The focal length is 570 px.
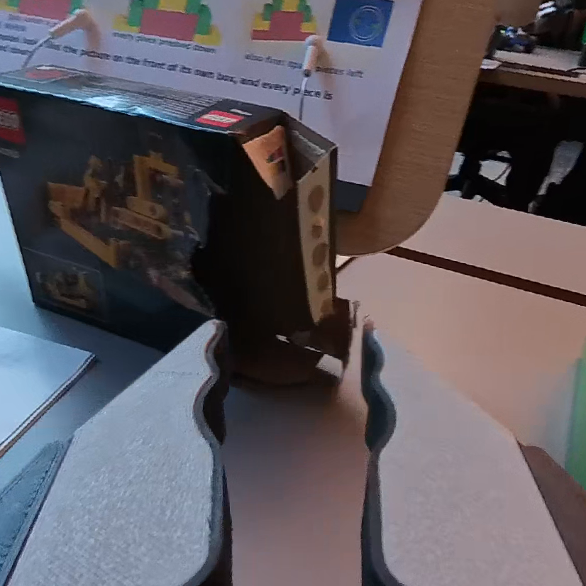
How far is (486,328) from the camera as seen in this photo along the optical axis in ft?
1.200

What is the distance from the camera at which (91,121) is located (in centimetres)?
26.3

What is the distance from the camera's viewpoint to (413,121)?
317 millimetres

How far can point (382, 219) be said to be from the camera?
12.58 inches

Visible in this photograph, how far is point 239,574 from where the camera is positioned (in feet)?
0.631

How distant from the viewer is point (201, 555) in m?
0.069

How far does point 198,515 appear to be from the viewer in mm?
76

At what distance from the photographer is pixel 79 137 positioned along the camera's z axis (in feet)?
0.885
